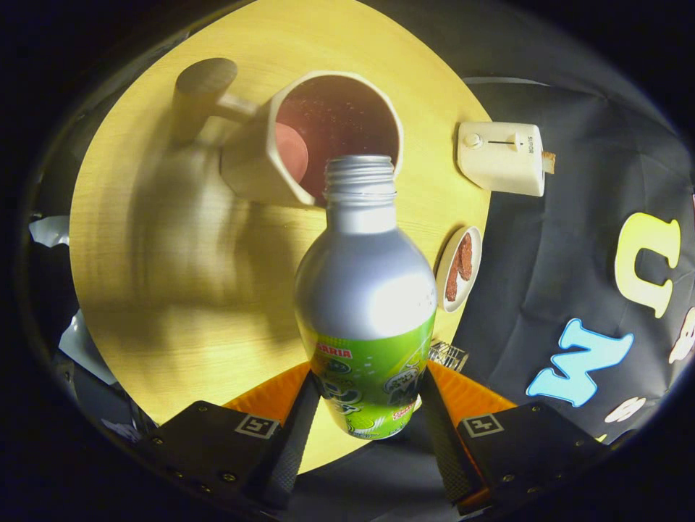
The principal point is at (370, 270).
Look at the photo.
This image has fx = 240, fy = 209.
(1) Estimate the camera-relative 3D coordinates of the silver bottle. Units: millimetres. Axes: x right, y down, z forward.
Solution: [-2, 11, 82]
